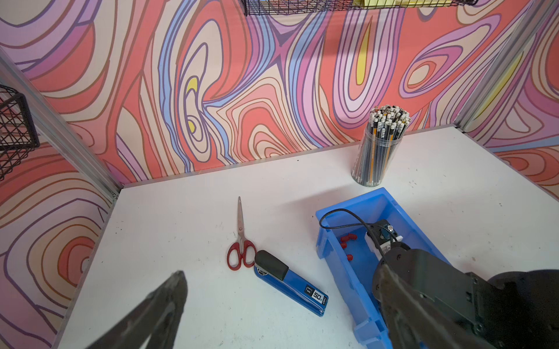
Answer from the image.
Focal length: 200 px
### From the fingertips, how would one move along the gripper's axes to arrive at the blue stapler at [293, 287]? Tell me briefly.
Looks like 0.023 m to the right, 0.236 m down and 0.157 m forward.

